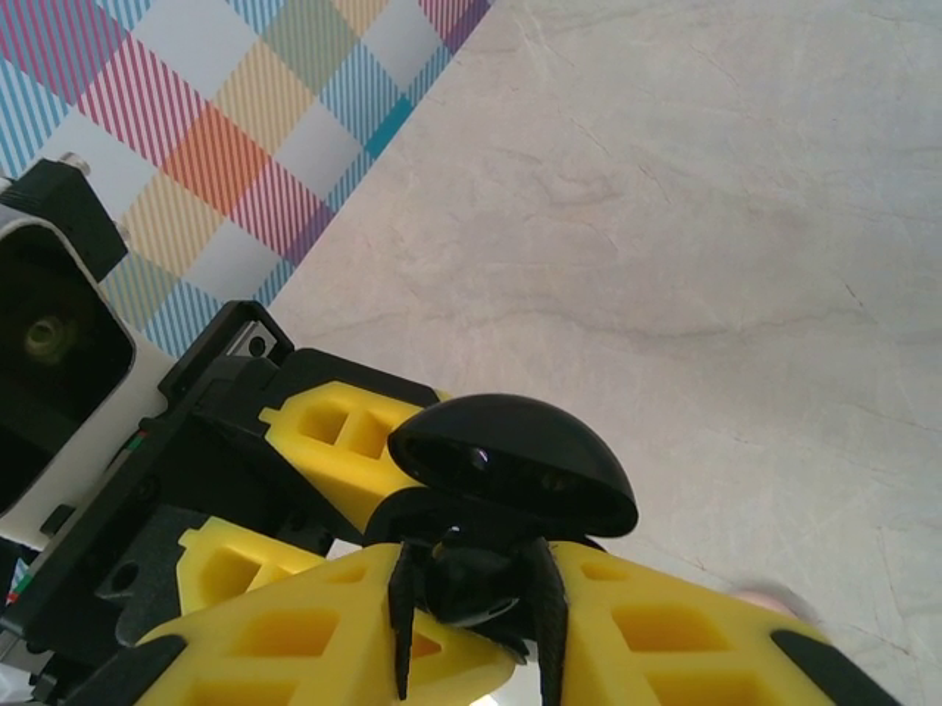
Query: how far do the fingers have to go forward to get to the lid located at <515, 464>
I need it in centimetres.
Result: 1.7 centimetres
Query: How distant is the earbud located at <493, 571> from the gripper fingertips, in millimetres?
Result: 4 millimetres
